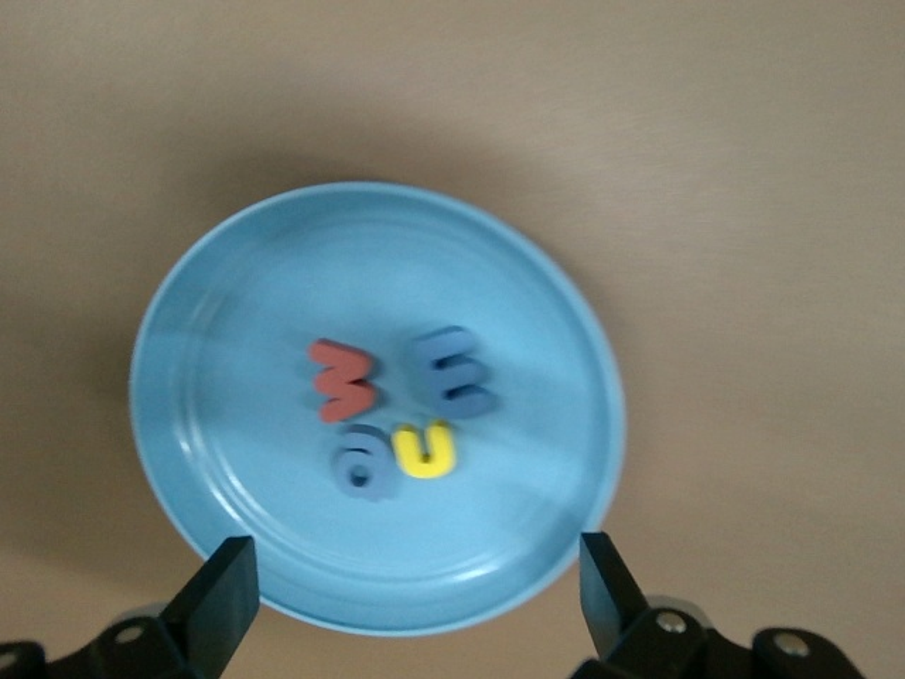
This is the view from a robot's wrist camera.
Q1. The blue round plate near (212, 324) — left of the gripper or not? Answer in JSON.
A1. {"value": true}

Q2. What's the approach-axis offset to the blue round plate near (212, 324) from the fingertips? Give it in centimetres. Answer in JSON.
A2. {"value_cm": 6.8}

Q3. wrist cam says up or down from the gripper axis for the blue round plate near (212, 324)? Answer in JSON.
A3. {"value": "up"}

